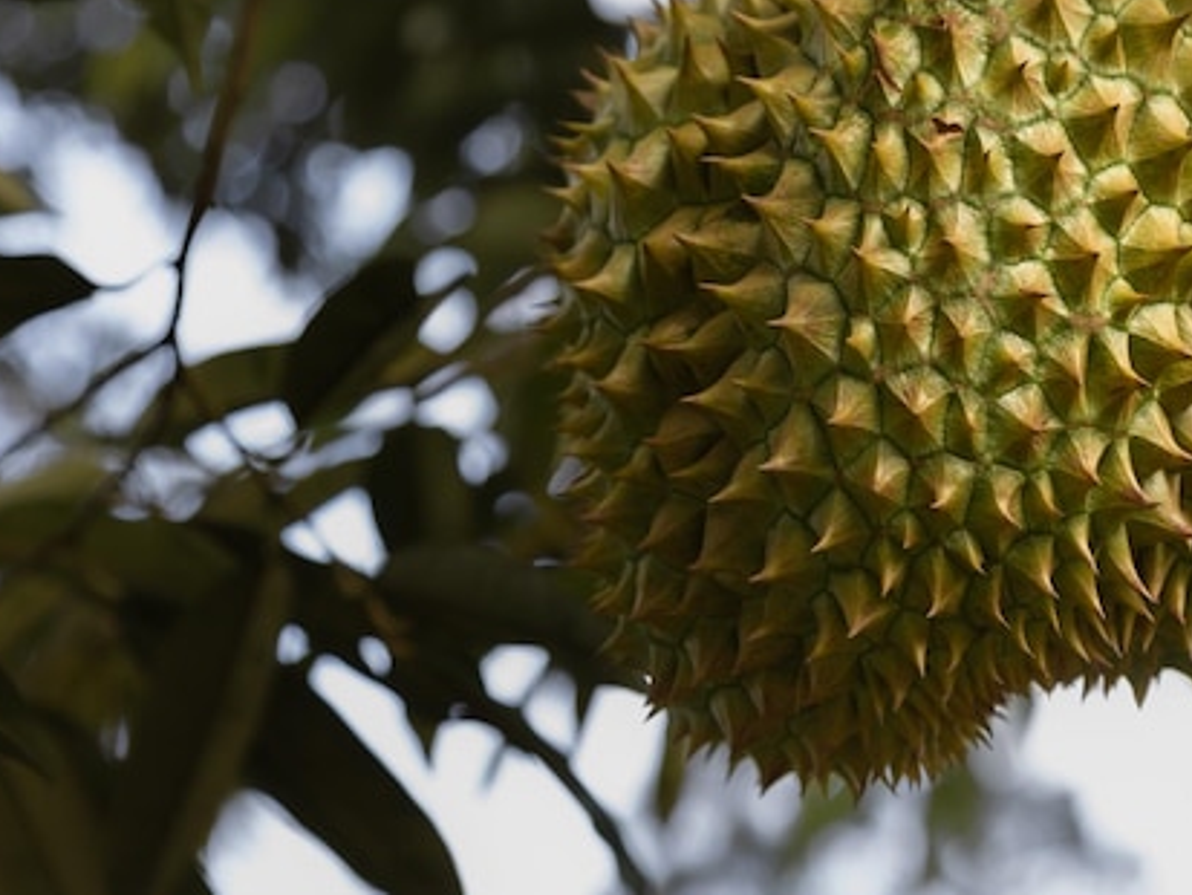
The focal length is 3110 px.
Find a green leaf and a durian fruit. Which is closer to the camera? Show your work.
Green leaf: pixel (350, 342), depth: about 78.3 cm
Durian fruit: pixel (1008, 293), depth: about 66.8 cm
Compare the depths: 66.8 < 78.3
Answer: durian fruit
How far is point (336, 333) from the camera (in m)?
0.782
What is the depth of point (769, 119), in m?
0.697
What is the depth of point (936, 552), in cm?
67.8
